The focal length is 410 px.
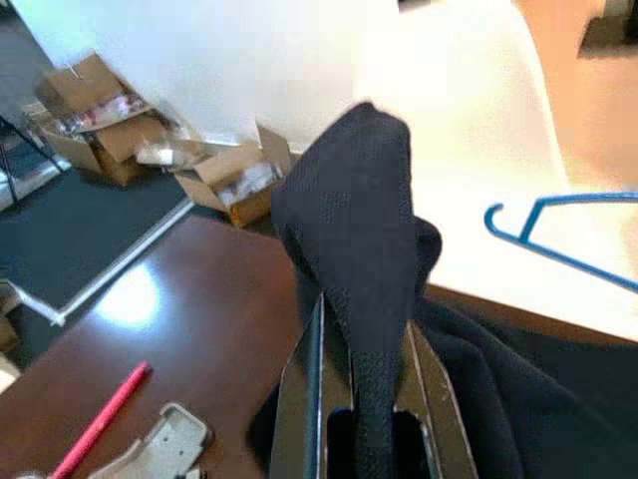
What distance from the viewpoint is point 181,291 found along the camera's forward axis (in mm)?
392

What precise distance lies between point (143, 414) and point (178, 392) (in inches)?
1.16

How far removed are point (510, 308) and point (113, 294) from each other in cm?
37.0

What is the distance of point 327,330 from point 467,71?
0.684 m

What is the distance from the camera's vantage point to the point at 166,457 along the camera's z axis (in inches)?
10.78

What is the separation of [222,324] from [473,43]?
0.575 m

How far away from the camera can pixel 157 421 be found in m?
0.297

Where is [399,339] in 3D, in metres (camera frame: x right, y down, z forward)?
(0.014, 0.019, 0.074)

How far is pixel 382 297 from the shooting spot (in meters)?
0.077

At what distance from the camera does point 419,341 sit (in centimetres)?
7.6

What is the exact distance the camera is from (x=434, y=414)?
0.065 meters

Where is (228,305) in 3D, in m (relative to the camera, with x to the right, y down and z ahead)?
(-0.081, 0.062, 0.364)

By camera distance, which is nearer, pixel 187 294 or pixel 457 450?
pixel 457 450

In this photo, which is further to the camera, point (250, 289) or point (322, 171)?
point (250, 289)

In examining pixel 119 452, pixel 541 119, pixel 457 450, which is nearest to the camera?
pixel 457 450

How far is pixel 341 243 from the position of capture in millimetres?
87

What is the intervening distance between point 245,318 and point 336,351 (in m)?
0.286

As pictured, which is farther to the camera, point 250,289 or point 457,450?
point 250,289

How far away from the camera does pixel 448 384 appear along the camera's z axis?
0.230 ft

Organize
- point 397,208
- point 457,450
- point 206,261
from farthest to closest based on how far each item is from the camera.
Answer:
point 206,261 > point 397,208 > point 457,450

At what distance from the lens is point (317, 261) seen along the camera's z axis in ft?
0.299

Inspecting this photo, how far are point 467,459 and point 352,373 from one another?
22 millimetres

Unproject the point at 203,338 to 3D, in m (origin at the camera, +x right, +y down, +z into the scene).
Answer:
(-0.098, 0.087, 0.344)
